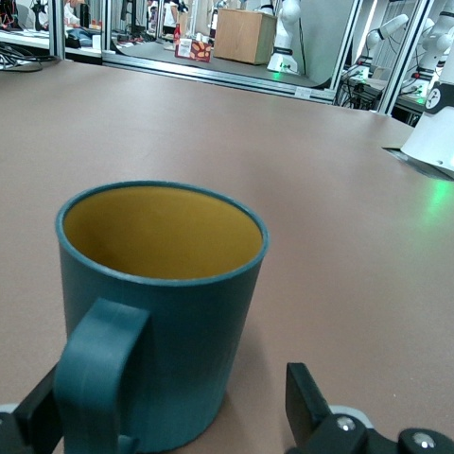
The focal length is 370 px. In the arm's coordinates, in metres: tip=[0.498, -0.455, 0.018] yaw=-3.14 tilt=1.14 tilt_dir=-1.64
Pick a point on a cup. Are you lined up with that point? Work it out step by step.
Cup: at (162, 255)
Where the gripper would land, going straight down: (177, 408)
Error right in the picture ≈ -0.017 m
Error up in the picture ≈ 0.045 m
Picture right, in the arm's axes = (cos(yaw), sin(yaw)) = (cos(-3.14), sin(-3.14)) = (-1.000, -0.002)
Picture up, in the arm's axes = (-sin(yaw), cos(yaw)) = (0.002, -1.000)
Move = error right × picture right + error up × picture up = -0.017 × (-1.000, -0.002) + 0.045 × (0.002, -1.000) = (0.017, -0.045) m
New position = tip + move = (0.498, -0.455) + (0.017, -0.045) = (0.515, -0.500) m
Length of the move = √(0.017² + (-0.045)²) = 0.048 m
Lined up (within 0.02 m)? 0.048 ≥ 0.02, so no
